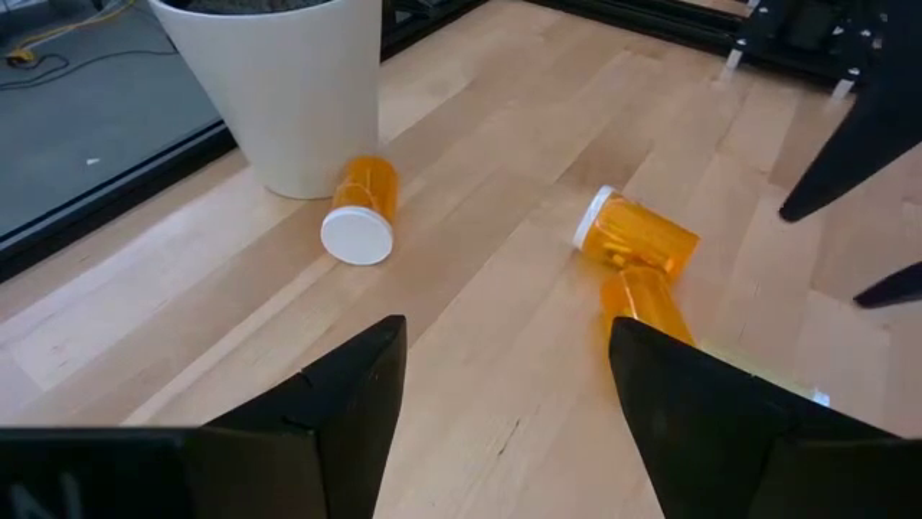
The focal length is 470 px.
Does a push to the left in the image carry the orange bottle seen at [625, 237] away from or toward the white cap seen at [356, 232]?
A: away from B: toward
B
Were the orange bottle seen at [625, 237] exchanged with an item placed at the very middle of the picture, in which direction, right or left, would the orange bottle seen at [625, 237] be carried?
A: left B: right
A
